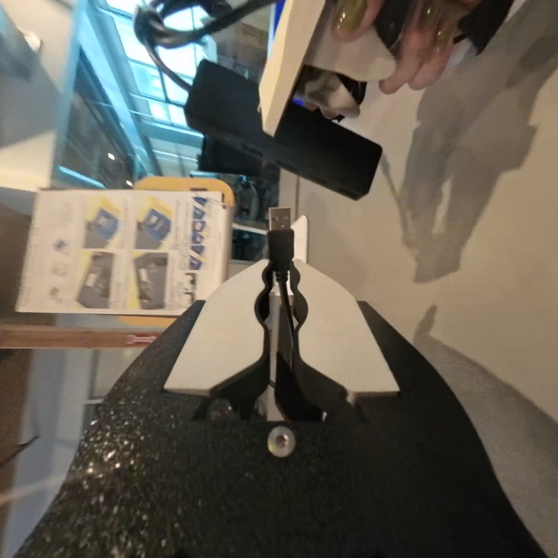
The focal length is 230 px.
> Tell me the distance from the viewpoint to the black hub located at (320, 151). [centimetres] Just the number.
12.8
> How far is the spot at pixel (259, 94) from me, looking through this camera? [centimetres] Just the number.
11.8
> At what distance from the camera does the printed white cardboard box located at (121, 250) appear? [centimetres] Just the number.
51.8
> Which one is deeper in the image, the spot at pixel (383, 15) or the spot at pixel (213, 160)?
spot at pixel (213, 160)
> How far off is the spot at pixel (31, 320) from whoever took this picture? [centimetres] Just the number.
282.4
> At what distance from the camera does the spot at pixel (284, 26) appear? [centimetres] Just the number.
10.4
